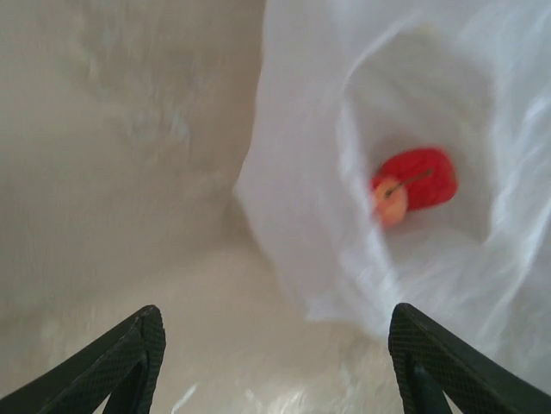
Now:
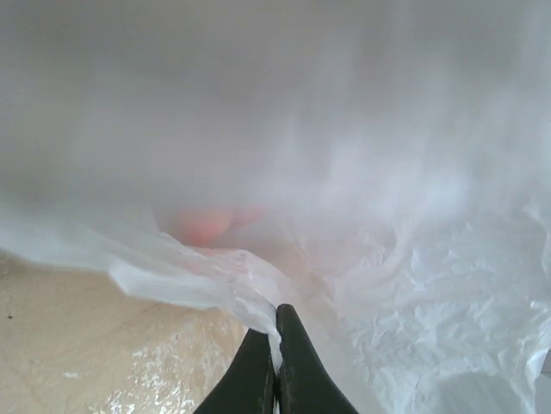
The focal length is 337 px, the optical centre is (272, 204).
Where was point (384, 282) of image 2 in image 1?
out of view
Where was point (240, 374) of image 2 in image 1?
on the gripper
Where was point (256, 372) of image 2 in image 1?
on the gripper
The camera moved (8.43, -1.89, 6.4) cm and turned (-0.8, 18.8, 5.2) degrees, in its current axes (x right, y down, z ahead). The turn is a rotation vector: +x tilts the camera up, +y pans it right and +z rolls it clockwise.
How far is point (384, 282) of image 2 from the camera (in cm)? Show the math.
Same point in image 1: out of view, so can't triangulate
Depth by eye ≈ 30.7 cm
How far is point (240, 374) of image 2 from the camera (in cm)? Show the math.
Same point in image 1: it moves with the camera, so can't triangulate
Depth by eye ≈ 5.9 cm
